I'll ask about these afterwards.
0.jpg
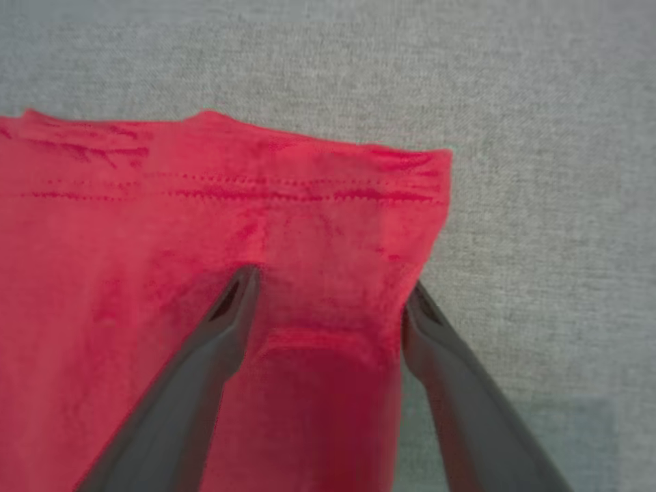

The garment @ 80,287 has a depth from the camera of 10.2 centimeters.
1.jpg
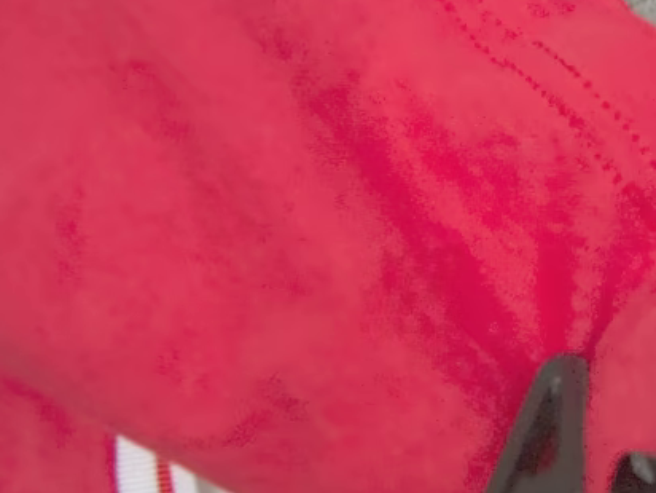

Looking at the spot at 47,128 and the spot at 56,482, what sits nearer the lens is the spot at 47,128.
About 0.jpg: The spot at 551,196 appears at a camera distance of 11.2 centimeters.
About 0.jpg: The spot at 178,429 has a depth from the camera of 5.7 centimeters.
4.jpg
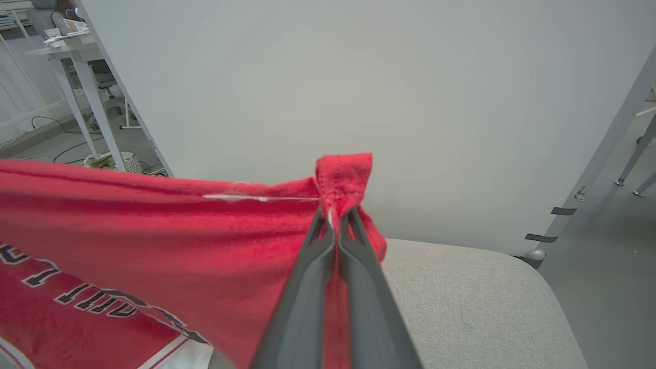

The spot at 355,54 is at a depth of 48.9 centimeters.
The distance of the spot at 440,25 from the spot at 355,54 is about 15.5 centimeters.
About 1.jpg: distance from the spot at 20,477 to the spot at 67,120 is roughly 7.3 centimeters
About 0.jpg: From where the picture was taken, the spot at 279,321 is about 10.3 centimeters away.
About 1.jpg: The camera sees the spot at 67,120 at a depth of 14.2 centimeters.
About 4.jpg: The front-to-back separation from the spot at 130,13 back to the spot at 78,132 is 174.3 centimeters.
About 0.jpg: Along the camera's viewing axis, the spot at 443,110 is 11.7 centimeters out.
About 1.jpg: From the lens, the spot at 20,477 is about 17.0 centimeters away.
